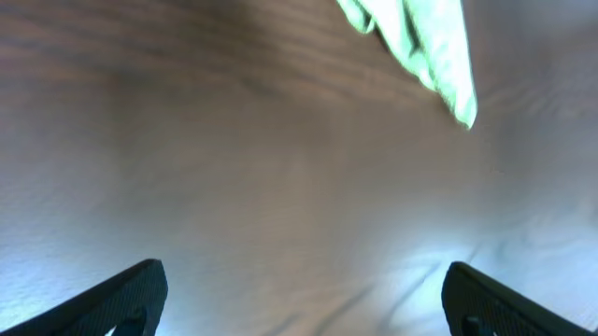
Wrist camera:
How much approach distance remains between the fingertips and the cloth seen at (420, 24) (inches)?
9.5 inches
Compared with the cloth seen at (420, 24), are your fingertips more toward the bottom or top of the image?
bottom
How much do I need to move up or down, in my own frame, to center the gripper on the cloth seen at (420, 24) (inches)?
up 2.7 inches
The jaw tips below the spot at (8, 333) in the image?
no
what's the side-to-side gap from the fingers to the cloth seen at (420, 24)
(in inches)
right 4.4 inches
